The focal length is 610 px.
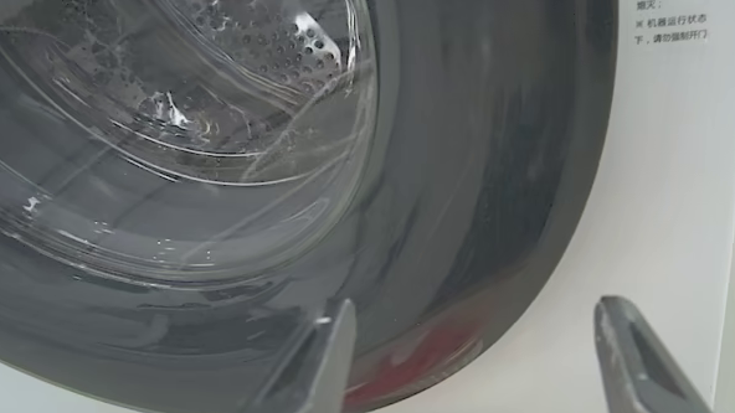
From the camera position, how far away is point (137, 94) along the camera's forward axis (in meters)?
0.420

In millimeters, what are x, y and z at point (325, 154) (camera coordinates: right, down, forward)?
(-22, -28, 362)

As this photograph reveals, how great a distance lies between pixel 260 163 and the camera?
0.395m

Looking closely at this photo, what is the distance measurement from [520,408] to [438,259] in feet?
0.527

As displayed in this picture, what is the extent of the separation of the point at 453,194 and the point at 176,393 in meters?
0.243

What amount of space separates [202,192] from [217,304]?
0.072m

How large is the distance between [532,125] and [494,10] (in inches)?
1.95

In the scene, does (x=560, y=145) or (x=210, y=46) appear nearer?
(x=560, y=145)

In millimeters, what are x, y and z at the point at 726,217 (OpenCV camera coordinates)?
(184, 3, 291)

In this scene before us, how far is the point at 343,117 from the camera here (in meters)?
0.350

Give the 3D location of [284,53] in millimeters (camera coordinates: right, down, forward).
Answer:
(-43, -82, 369)

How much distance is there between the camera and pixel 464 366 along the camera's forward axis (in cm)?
36.1

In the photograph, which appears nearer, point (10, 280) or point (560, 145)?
point (560, 145)

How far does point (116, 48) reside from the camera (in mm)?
411

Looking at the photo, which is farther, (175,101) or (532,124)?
(175,101)

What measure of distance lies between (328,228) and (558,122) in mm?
142

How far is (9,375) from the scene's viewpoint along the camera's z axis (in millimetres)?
526

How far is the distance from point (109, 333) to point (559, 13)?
13.32 inches

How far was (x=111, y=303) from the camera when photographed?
1.382 feet

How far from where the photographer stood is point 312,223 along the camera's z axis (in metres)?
0.359

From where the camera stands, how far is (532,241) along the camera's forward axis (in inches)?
11.67
